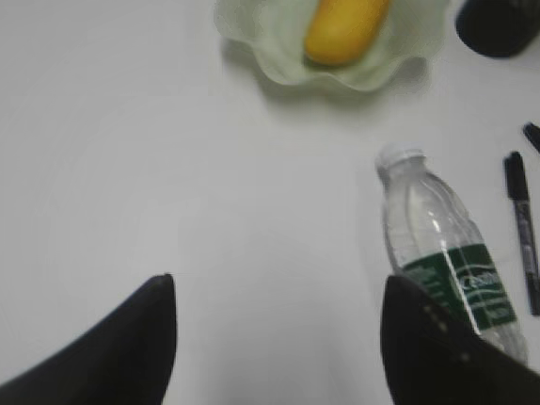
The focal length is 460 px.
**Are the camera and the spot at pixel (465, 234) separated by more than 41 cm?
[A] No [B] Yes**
A

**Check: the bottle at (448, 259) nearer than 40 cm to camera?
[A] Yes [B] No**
A

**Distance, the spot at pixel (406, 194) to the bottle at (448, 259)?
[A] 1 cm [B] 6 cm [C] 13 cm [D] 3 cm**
B

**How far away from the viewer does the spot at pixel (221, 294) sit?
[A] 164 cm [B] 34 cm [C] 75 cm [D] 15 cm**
B

